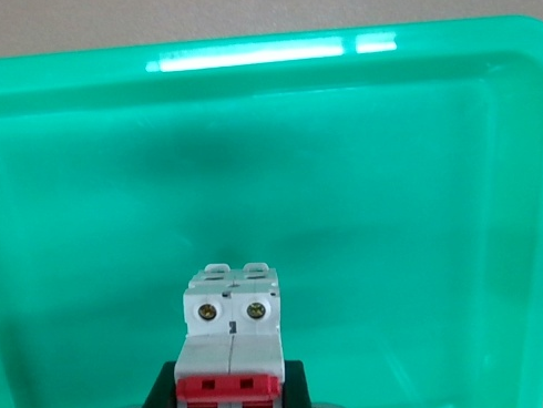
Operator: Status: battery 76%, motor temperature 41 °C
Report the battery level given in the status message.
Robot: 76%
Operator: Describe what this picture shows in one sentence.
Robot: A white two-pole circuit breaker with a red switch sits between dark gripper fingers at the bottom of the view, above an otherwise empty green plastic tray.
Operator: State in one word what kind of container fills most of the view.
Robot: Tray
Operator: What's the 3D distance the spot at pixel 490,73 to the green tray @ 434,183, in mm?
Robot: Approx. 59 mm.
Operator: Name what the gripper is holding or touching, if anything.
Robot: A white and red circuit breaker
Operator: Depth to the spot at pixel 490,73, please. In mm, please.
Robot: Approx. 214 mm.
